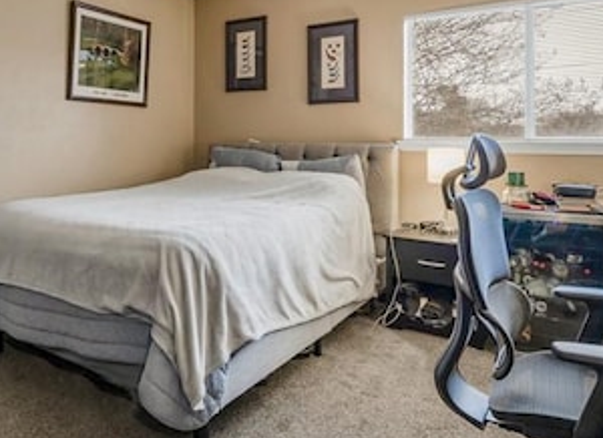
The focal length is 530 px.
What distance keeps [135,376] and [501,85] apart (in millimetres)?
2870

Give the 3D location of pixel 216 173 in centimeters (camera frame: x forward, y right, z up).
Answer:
(400, -66, 37)

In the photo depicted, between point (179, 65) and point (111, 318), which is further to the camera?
point (179, 65)

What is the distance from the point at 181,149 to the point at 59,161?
131cm

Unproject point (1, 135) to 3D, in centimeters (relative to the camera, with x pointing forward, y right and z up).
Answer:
(331, -197, 55)

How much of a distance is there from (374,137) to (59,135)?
2.33 meters

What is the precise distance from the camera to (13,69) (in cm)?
329

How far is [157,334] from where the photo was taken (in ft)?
6.87

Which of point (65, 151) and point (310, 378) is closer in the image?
point (310, 378)

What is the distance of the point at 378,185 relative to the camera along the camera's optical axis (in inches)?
151

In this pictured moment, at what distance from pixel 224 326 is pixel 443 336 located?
173 centimetres

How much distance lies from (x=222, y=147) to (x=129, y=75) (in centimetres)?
96

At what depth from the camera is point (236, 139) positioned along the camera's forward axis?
466 cm

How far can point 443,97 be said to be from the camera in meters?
3.79

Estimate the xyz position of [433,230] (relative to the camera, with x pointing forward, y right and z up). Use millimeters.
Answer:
(3680, 868, -39)

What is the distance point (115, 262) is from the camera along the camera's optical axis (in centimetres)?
223

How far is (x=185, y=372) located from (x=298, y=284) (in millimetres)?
845

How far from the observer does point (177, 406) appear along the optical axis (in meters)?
2.12

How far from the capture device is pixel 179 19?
459 cm

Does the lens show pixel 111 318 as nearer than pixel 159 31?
Yes

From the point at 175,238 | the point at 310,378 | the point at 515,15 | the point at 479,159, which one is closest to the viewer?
the point at 479,159

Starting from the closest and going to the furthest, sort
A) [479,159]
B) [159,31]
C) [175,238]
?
[479,159], [175,238], [159,31]

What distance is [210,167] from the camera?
452cm
